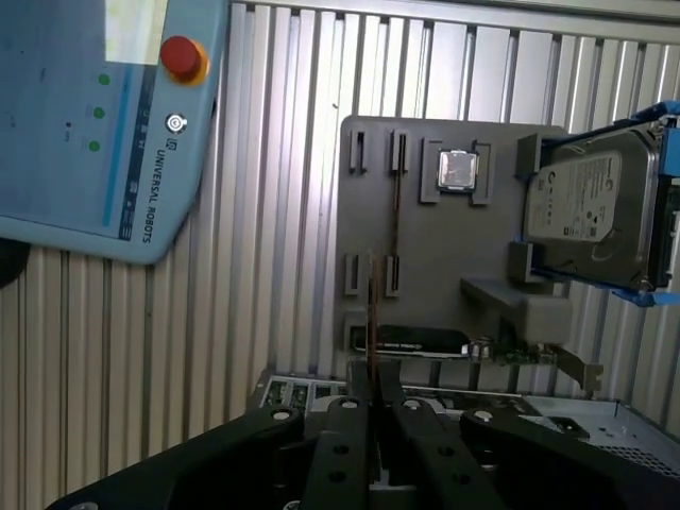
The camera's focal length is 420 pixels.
> If you stretched a string from the silver hard drive @ x=578, y=196 straight to point x=350, y=457, how long would it be (millimeters)? Answer in JSON.
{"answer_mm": 289}
> Camera distance of the silver hard drive @ x=578, y=196 (millimeters)? Answer in JSON.
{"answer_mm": 303}
> how about point x=60, y=197, is it farther than 100 millimeters from the camera
Answer in JSON.
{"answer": true}
> distance the grey tray @ x=424, y=267 and point x=601, y=313
(in millimeters) Answer in JSON.
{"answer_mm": 184}
> distance camera the grey tray @ x=424, y=267
(in millimeters) Answer in JSON.
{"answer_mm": 388}
> Where along the depth axis is point x=40, y=361, counting from the camera (millimeters)? Answer in JSON.
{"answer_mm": 398}
> Need depth of point x=350, y=457 from the camera. (in millimeters) Answer in JSON.
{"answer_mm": 87}
> Depth to the small square processor chip @ x=458, y=170, please. (in millimeters) Answer in JSON.
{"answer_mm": 369}
